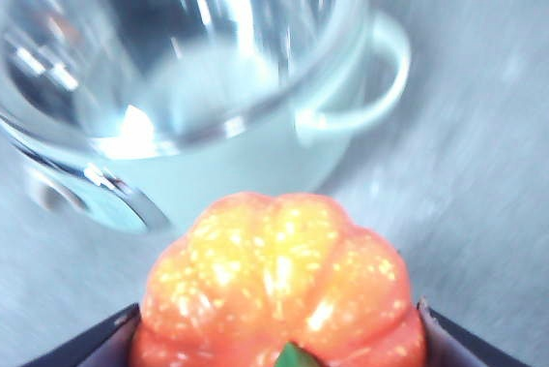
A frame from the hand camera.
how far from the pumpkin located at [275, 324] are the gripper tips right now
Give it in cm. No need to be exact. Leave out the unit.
3
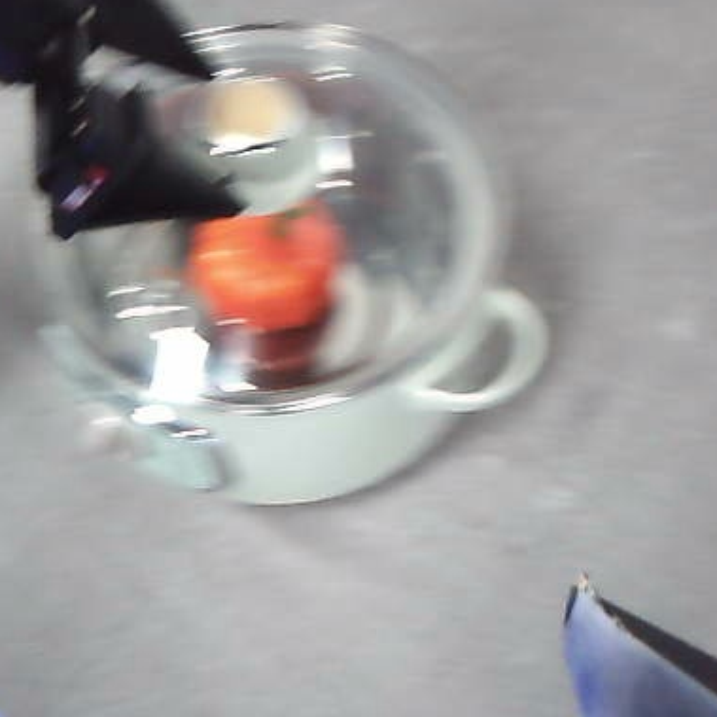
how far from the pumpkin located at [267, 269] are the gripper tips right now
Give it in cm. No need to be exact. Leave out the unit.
34
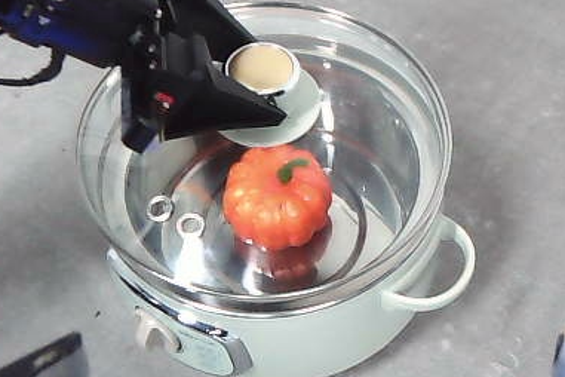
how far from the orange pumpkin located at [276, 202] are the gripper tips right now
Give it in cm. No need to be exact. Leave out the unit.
34
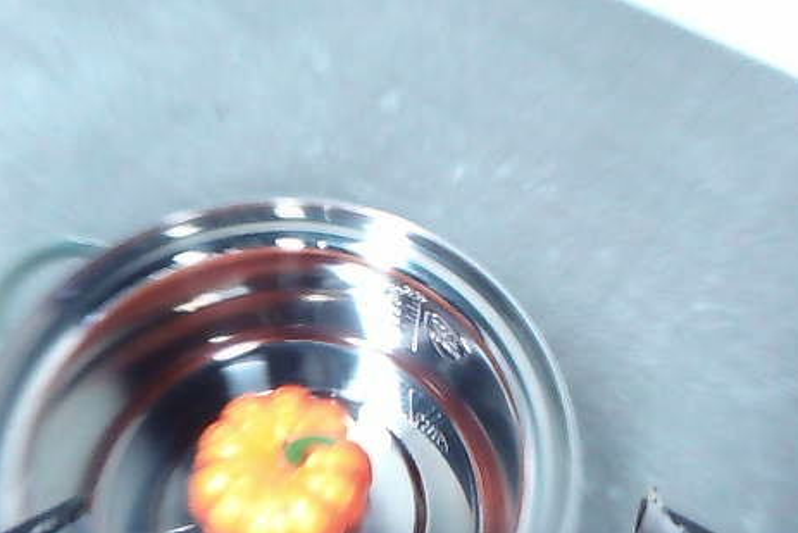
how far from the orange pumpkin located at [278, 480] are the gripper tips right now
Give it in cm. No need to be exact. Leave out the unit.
20
